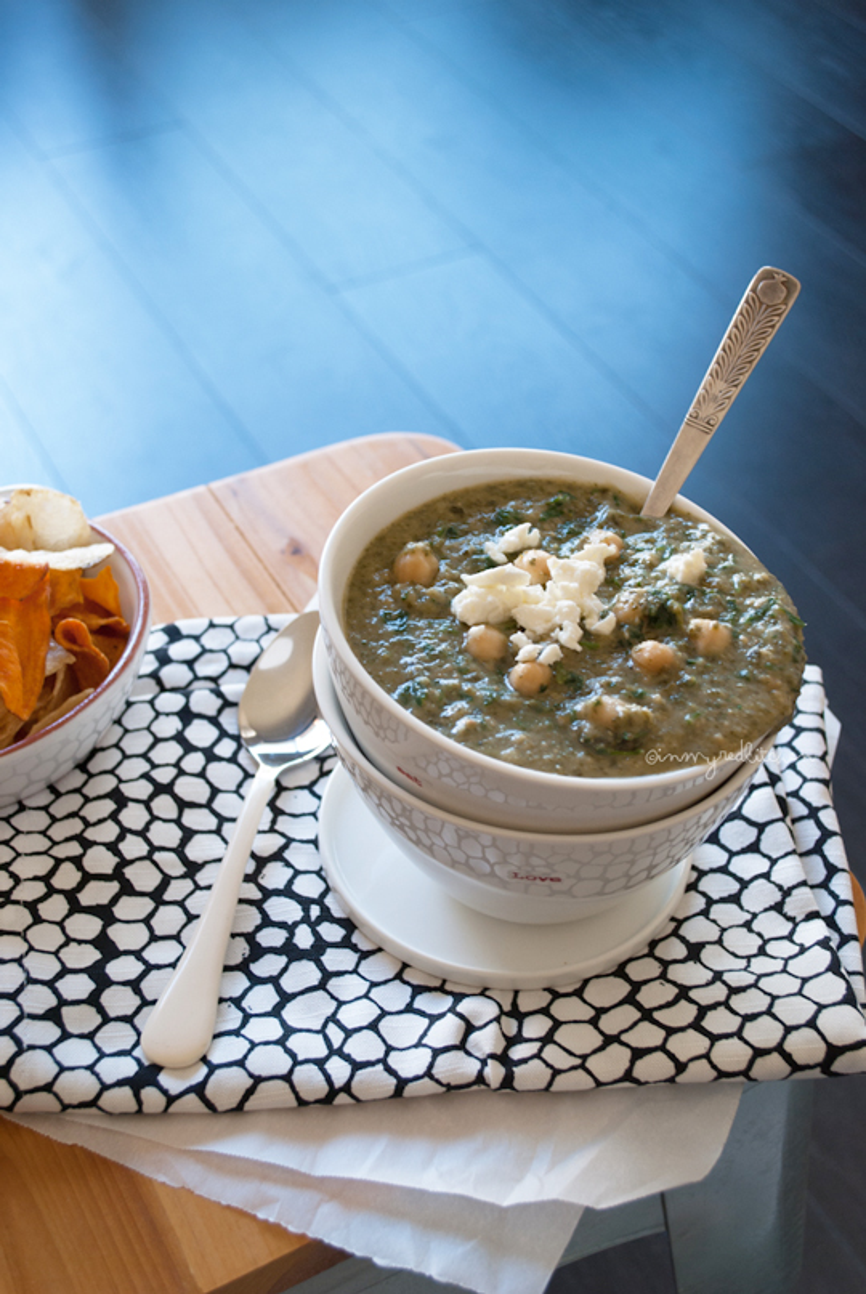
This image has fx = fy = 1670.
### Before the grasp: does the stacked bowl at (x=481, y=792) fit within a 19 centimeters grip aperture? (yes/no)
Yes

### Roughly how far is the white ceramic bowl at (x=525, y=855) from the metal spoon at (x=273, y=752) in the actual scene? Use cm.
15.0

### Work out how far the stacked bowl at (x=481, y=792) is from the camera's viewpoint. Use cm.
44.9

